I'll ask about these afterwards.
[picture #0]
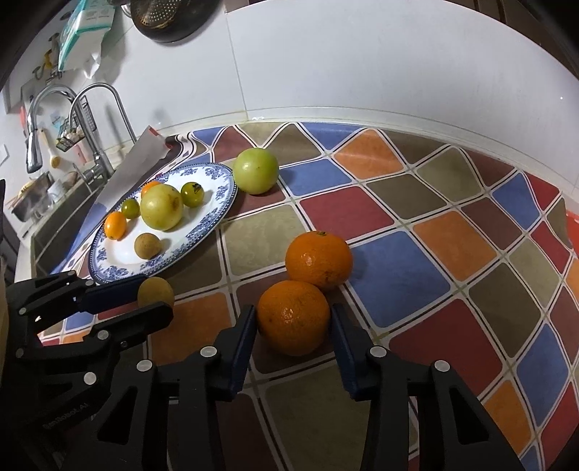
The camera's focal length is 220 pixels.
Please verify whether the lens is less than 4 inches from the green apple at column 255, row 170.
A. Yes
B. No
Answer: B
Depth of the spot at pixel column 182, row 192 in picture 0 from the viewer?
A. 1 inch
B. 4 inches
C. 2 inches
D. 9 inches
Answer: D
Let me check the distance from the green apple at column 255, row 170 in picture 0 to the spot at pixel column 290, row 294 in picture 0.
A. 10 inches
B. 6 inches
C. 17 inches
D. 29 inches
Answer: B
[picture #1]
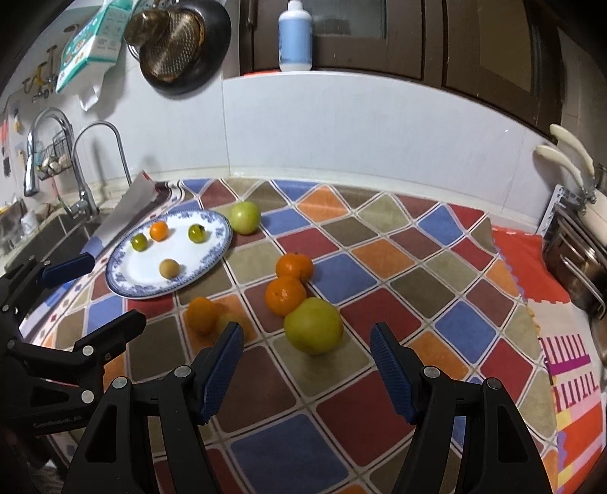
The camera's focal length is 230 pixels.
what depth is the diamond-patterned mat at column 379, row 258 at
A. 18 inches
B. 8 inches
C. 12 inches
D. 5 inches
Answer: C
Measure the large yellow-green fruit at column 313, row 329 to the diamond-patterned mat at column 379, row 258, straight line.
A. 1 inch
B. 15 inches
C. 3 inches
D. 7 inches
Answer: D
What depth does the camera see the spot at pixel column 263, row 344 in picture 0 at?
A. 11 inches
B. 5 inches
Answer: B
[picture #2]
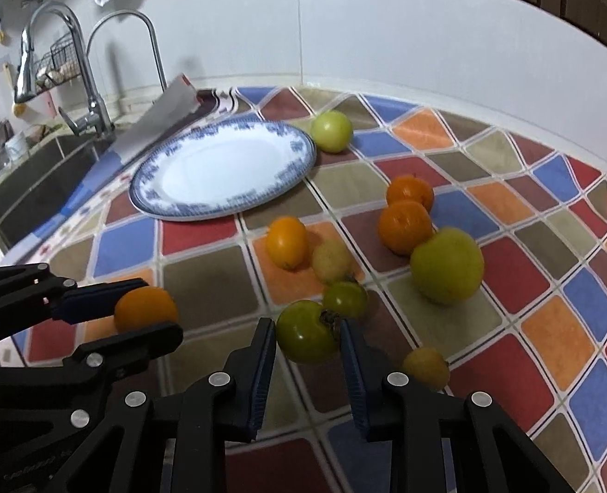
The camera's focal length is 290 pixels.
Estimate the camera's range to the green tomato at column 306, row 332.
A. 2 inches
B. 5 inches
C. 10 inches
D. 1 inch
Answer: B
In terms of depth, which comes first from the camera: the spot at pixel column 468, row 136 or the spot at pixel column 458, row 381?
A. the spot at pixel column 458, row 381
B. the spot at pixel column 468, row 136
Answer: A
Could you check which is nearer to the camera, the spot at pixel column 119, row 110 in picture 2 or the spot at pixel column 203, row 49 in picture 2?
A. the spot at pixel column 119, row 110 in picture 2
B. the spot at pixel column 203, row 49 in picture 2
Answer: B
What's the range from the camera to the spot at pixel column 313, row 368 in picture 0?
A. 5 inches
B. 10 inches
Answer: A
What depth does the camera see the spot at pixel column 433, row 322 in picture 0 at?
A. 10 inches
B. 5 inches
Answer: B
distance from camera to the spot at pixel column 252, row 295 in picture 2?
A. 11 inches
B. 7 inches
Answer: B
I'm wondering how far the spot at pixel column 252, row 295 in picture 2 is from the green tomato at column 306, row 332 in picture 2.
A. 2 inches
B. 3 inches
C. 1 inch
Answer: B
